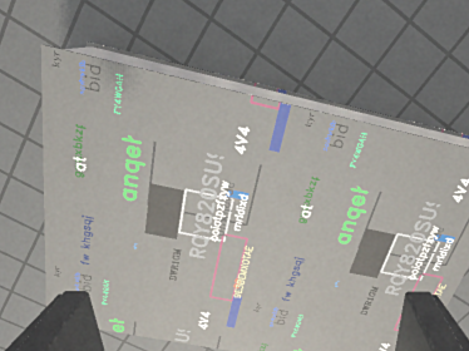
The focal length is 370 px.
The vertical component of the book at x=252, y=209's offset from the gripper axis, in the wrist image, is 0.7 inches up.
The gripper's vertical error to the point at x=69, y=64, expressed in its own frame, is 2.8 inches up.
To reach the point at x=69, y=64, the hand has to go left.
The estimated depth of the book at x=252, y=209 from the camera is 5.6 inches.
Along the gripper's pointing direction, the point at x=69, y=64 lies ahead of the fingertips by 1.6 inches.
